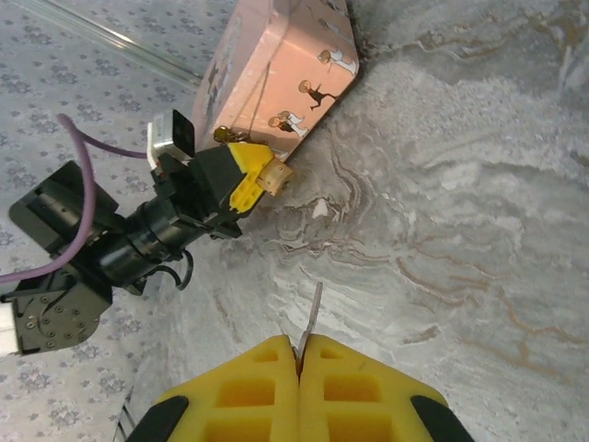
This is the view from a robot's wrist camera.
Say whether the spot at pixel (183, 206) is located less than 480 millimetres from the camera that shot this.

yes

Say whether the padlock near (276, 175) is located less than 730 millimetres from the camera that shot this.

yes

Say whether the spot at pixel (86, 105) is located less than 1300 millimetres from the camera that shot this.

yes

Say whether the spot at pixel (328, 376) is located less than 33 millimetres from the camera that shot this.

no

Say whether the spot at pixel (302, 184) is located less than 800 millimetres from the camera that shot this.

yes

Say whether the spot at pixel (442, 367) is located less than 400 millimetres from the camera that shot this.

yes

